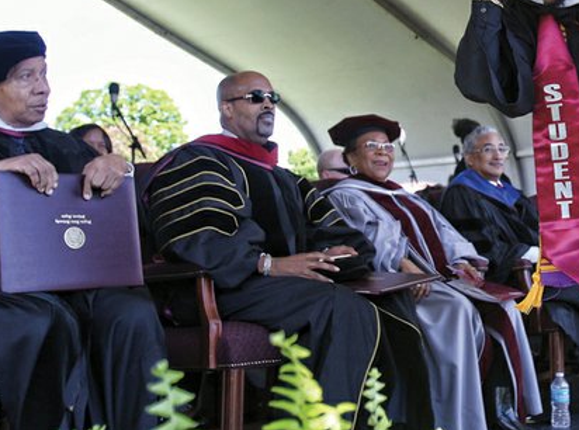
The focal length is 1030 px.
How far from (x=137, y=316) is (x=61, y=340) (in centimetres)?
26

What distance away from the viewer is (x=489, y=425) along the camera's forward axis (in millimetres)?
4293

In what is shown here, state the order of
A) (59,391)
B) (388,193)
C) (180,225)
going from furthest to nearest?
(388,193)
(180,225)
(59,391)

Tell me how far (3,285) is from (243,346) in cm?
87

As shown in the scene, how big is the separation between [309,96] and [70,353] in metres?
10.2

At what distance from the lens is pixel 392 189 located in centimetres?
505

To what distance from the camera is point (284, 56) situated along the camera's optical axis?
12.3 m

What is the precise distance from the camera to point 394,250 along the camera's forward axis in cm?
465

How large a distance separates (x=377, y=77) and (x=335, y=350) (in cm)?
890

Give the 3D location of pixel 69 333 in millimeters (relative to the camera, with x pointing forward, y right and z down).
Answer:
(2979, -623, 336)

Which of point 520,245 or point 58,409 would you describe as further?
point 520,245

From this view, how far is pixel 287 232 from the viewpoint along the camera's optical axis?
4.08 metres

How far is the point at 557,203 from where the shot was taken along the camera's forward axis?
272 cm

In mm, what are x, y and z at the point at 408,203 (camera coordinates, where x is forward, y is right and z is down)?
(5000, 577, -58)

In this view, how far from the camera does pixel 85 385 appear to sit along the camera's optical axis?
9.95 ft

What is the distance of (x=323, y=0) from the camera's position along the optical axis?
10913 millimetres

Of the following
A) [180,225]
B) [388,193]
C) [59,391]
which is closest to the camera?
[59,391]

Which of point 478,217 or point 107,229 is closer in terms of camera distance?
point 107,229

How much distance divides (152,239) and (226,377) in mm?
810

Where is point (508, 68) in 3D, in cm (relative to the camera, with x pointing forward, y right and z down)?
(273, 59, -39)

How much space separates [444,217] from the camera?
5.49 meters

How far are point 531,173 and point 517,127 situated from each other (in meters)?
0.54

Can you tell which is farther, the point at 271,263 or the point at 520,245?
the point at 520,245
